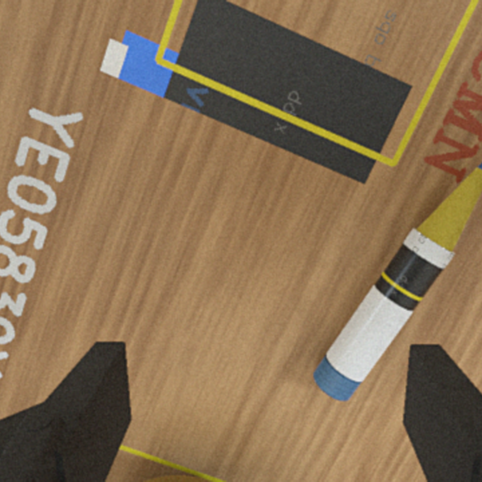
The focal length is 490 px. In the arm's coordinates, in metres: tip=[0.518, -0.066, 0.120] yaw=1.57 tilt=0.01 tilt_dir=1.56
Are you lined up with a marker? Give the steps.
Marker: pixel (399, 288)
Going straight down, the gripper lands at: (265, 278)
Gap right in the image ~ 0.048 m
Gap up in the image ~ 0.002 m
Image right, in the arm's axes = (cos(yaw), sin(yaw)) = (cos(1.57), sin(1.57)) = (0.001, 1.000)
Image up, in the arm's axes = (-sin(yaw), cos(yaw)) = (-1.000, 0.001)
Move = gap right * image right + gap up * image up = 0.048 * (0.001, 1.000) + 0.002 * (-1.000, 0.001) = (-0.002, 0.048) m
New position = tip + move = (0.518, -0.066) + (-0.002, 0.048) = (0.516, -0.018) m
Distance to move = sqrt((-0.002)**2 + 0.048**2) = 0.048 m
Lined up (within 0.02 m)? 0.048 >= 0.02, so no
